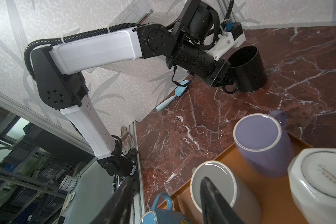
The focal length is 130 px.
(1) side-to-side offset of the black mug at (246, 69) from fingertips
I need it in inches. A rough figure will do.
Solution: 9 in right to line up with the black mug at (246, 69).
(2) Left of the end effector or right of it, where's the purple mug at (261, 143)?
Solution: That's right.
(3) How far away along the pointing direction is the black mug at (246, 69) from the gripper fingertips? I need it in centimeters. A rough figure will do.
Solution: 29 cm or so.
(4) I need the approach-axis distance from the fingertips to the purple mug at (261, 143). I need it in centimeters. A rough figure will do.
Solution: 11 cm ahead.
